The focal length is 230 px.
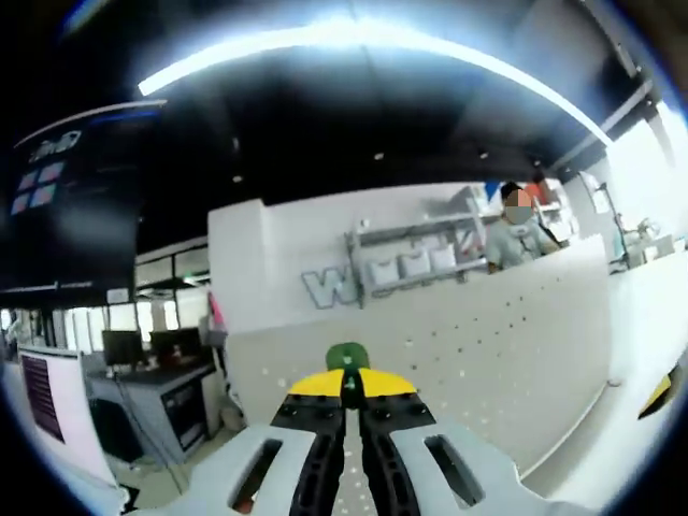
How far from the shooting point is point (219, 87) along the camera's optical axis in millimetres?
1214

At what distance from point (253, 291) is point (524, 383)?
8.144ft

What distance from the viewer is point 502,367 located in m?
0.194

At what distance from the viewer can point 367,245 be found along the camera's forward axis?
257.4 cm

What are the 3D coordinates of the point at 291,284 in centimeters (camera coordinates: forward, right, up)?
(261.3, -64.5, -24.7)

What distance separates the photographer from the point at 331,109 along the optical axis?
5.681ft

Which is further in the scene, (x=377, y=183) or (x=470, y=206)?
(x=377, y=183)

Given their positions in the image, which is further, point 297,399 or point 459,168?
point 459,168

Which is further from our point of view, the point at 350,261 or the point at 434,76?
the point at 350,261

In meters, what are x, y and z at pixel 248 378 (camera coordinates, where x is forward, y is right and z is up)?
(0.173, -0.088, -0.104)

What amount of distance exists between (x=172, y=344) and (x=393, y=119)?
12.545 feet

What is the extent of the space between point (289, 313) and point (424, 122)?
2.601 metres

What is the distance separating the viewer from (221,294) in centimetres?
230.6

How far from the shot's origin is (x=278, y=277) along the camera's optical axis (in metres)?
2.624

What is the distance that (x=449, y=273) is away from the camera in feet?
7.430

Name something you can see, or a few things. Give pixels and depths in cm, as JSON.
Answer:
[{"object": "small green hook", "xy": [347, 356], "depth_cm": 11.8}]

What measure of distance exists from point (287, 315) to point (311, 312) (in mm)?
280

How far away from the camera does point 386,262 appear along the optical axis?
218.6 cm
